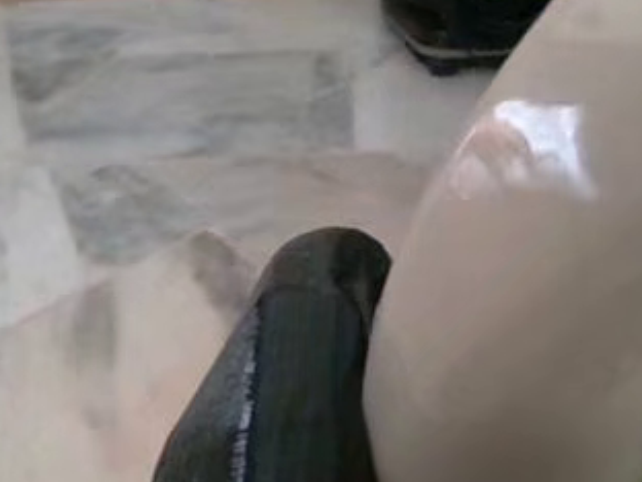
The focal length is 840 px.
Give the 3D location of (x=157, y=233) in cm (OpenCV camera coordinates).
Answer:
(-22.1, -0.9, 113.9)

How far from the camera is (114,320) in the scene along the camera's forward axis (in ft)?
3.379

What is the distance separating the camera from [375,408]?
0.203ft

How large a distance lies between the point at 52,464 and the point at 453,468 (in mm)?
913

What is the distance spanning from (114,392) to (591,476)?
0.948 metres

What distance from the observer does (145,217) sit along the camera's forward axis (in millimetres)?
1162

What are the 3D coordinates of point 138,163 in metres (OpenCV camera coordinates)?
(-0.269, -0.114, 1.243)

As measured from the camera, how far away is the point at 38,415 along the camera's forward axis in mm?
935

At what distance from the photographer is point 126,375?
3.190ft

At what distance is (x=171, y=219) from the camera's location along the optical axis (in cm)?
115.9

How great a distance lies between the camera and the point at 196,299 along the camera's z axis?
41.51 inches

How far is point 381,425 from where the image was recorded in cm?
6.1

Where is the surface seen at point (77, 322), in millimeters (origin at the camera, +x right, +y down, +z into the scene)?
(-299, 101, 1030)

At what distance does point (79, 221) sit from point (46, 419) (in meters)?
0.322

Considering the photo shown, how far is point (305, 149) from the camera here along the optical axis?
1.268 meters
